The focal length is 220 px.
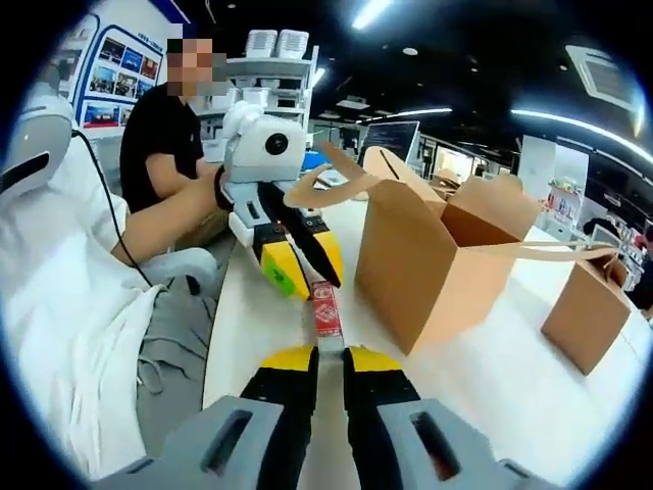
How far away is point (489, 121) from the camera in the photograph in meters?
3.255

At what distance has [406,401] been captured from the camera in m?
0.057

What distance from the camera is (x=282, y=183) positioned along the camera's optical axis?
213 mm

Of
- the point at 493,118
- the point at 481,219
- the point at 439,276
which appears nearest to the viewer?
the point at 439,276

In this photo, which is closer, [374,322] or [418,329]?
[418,329]

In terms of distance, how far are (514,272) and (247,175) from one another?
384mm

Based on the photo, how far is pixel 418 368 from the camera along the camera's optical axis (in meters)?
0.114

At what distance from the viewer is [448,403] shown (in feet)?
0.285

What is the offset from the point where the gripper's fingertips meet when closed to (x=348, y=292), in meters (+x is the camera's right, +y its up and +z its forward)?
(0.004, 0.015, 0.055)

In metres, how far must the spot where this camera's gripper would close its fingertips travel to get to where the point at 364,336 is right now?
0.019

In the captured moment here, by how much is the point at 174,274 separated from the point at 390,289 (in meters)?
0.361

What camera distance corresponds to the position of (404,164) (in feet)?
0.728

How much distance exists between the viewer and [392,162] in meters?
0.216

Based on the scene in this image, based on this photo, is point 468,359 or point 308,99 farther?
point 308,99

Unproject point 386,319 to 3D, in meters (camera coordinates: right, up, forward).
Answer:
(0.042, -0.054, 0.151)

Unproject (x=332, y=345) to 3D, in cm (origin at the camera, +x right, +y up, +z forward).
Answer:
(0.1, -5.7, 11.4)

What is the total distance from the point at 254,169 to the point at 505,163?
21.016ft

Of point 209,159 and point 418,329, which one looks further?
point 209,159

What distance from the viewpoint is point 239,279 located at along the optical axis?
182mm

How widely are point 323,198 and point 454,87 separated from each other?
437.6 cm

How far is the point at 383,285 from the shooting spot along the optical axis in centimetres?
15.3

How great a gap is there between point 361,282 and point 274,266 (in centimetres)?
7.9

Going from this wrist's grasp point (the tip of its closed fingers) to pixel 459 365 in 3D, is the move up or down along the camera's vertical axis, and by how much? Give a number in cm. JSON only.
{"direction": "down", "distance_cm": 2.7}

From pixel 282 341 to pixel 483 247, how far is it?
0.131m

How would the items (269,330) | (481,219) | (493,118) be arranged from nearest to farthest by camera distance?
1. (269,330)
2. (481,219)
3. (493,118)

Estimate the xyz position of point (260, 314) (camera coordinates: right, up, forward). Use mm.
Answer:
(-51, -51, 147)

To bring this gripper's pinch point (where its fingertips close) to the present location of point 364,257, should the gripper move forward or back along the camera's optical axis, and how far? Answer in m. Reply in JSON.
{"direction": "forward", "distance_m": 0.051}
